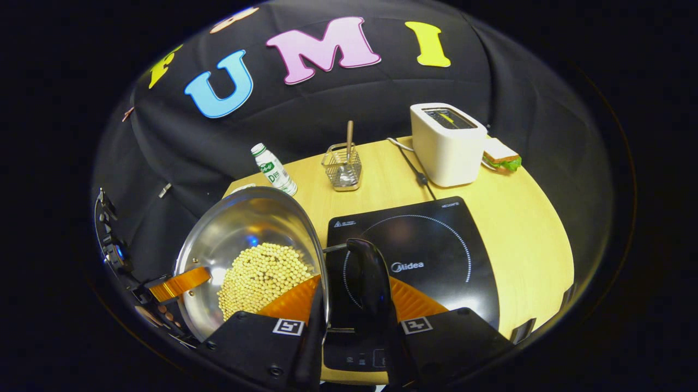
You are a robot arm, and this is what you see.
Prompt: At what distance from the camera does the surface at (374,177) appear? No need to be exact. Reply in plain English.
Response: Estimated at 0.49 metres.

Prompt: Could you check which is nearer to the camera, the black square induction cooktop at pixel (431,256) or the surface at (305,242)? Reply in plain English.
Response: That would be the surface at (305,242).

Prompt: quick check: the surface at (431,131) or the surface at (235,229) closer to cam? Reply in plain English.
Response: The surface at (235,229) is nearer the lens.

